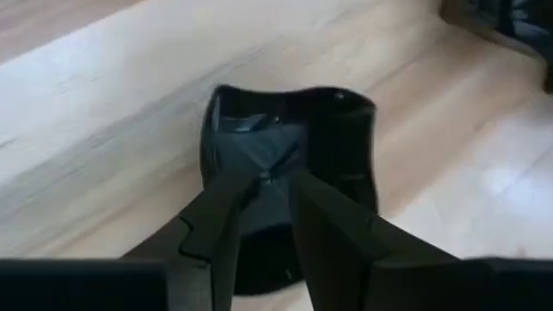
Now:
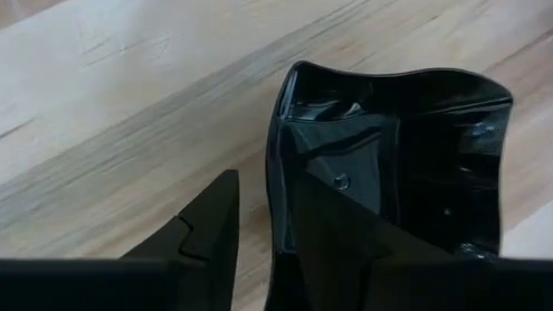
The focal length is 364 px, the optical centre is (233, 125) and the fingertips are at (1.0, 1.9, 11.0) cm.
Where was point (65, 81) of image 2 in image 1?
[42, 107]
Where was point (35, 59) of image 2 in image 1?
[17, 92]
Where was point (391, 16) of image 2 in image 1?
[295, 51]
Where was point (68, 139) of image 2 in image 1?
[44, 153]
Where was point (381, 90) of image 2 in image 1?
[291, 104]
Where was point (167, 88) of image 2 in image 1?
[124, 111]
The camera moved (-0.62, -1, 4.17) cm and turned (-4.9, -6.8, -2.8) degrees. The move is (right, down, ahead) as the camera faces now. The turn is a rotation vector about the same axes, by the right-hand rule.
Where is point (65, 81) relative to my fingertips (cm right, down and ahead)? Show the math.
Match in image 1: (42, 107)
Lens distortion: small
Without the rotation = (42, 107) rotated by (4.9, 6.8, 2.8) degrees = (95, 69)
Disparity in x = 95 - 65 = 30 px
Pixels from centre = 95 - 233 = -138 px
Depth = (focal length · move right - pixels from centre · move ahead) / disparity = (364 · (-0.62) - (-138) · 4.17) / 30 = (-225.68 - (-575.46)) / 30 = 349.78 / 30 = 11.7 cm
Right of the camera = (x - centre x) · depth / focal length = (65 - 233) · 11.7 / 364 = -5.4 cm
Down from the camera = (y - centre y) · depth / focal length = (81 - 125) · 11.7 / 364 = -1.4 cm
From the fingertips = (right, down, depth) - fingertips = (-5.4, -1.4, 11.7) - (1.0, 1.9, 11.0) = (-6.4, -3.3, 0.7) cm
If I closed now, would that point be between the fingertips? no
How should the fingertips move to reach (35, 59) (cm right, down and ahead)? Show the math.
Match in image 1: (17, 92)
Lens distortion: small
Without the rotation = (17, 92) rotated by (4.9, 6.8, 2.8) degrees = (72, 54)
Disparity in x = 72 - 35 = 37 px
Pixels from centre = 72 - 233 = -161 px
Depth = (focal length · move right - pixels from centre · move ahead) / disparity = (364 · (-0.62) - (-161) · 4.17) / 37 = (-225.68 - (-671.37)) / 37 = 445.69 / 37 = 12.0 cm
Right of the camera = (x - centre x) · depth / focal length = (35 - 233) · 12.0 / 364 = -6.5 cm
Down from the camera = (y - centre y) · depth / focal length = (59 - 125) · 12.0 / 364 = -2.2 cm
From the fingertips = (right, down, depth) - fingertips = (-6.5, -2.2, 12.0) - (1.0, 1.9, 11.0) = (-7.5, -4.1, 1.0) cm
If I closed now, would that point be between the fingertips? no
